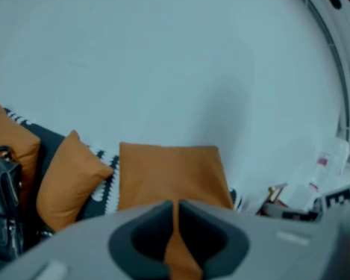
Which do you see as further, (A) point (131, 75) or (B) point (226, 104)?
(B) point (226, 104)

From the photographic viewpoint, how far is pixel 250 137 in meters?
0.492

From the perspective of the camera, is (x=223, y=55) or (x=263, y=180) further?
(x=263, y=180)

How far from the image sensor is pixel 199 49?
35.7cm

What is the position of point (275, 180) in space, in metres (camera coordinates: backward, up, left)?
(-0.631, -0.290, -0.731)

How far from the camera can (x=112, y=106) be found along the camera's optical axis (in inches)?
14.35

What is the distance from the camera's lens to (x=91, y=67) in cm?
31.1

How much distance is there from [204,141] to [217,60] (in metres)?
0.330

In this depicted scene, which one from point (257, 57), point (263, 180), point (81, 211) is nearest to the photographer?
point (81, 211)

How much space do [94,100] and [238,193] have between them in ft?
2.606

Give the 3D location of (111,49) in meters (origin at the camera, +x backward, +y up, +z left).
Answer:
(-0.307, 0.328, 0.222)

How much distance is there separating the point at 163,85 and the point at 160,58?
0.326 feet

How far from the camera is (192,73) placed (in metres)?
0.379

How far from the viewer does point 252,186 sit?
58.9 cm

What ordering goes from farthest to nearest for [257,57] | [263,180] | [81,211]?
[263,180], [257,57], [81,211]

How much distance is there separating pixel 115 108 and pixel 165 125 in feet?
0.620

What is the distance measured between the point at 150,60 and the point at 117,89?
0.155 m

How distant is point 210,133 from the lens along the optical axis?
1.483 ft

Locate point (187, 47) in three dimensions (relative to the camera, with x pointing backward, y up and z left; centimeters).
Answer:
(-35.0, 34.2, -4.7)

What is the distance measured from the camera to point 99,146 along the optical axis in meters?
0.391

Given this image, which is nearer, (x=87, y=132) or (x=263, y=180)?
(x=87, y=132)

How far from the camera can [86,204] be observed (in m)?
0.323

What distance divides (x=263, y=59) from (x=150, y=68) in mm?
529
